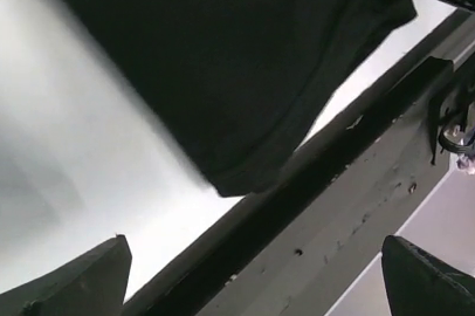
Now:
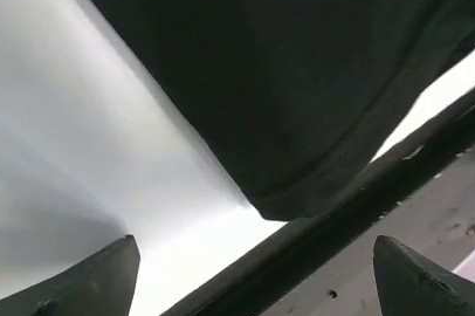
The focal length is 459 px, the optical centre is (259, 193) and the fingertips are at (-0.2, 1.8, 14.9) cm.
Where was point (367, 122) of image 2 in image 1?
[301, 105]
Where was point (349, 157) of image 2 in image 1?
[287, 135]
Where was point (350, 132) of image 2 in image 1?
[287, 114]
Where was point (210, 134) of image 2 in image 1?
[169, 120]
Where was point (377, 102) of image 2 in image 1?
[306, 88]
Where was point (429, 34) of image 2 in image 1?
[342, 30]
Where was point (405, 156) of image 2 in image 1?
[348, 125]
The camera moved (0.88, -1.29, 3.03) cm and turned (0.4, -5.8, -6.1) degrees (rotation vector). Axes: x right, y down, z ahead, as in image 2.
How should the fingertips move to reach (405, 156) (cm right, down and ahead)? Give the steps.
Match in image 1: (348, 125)
Lens distortion: small
Without the rotation = (348, 125) rotated by (-0.4, 5.8, 6.1) degrees = (404, 139)
Shift in y = 139 − 156 = -17 px
Pixels from centre = 139 − 193 = -54 px
Depth = (focal length × move down − pixels from centre × move ahead) ÷ shift = (459 × (-1.29) − (-54) × 3.03) ÷ (-17) = (-592.11 − (-163.62)) ÷ (-17) = -428.49 ÷ (-17) = 25.2 cm
Right of the camera = (x − centre x) × depth ÷ focal length = (405 − 259) × 25.2 ÷ 459 = 8.0 cm
Down from the camera = (y − centre y) × depth ÷ focal length = (156 − 193) × 25.2 ÷ 459 = -2.0 cm
From the fingertips = (right, down, depth) − fingertips = (8.0, -2.0, 25.2) − (-0.2, 1.8, 14.9) = (8.2, -3.8, 10.3) cm
Between the fingers? no
